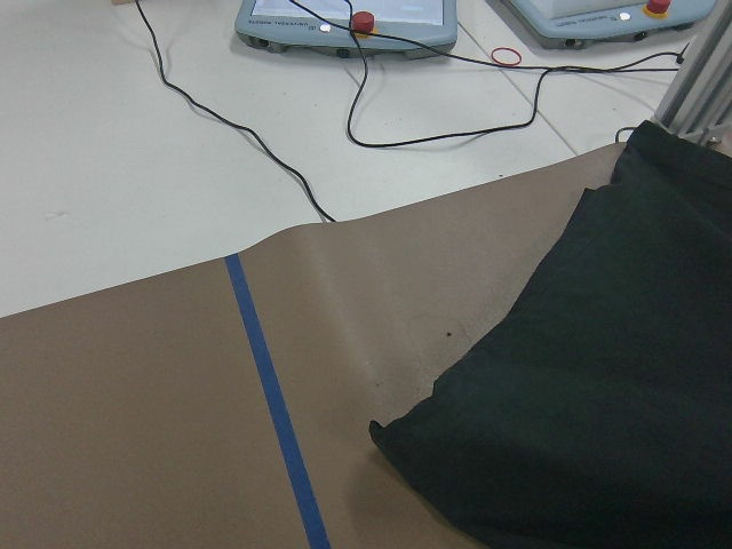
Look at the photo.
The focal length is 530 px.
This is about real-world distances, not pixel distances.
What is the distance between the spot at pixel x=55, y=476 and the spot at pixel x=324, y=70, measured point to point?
~22 inches
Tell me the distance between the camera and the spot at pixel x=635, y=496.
~11 inches
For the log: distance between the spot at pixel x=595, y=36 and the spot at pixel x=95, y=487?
~30 inches
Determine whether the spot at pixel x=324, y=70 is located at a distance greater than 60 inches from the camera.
no
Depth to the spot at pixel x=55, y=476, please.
~12 inches
